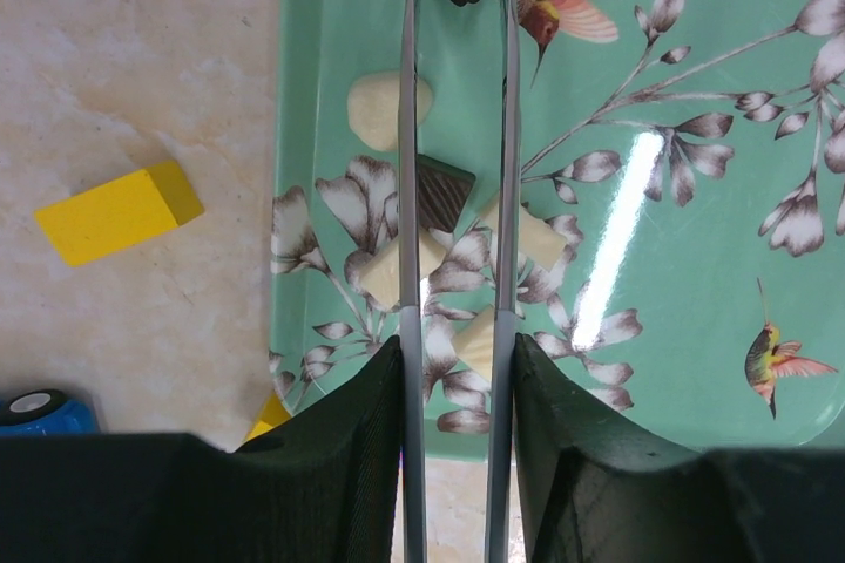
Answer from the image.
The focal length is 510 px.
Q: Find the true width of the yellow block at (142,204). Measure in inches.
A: Close to 1.0 in.
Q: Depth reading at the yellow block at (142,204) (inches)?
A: Its depth is about 7.6 in.
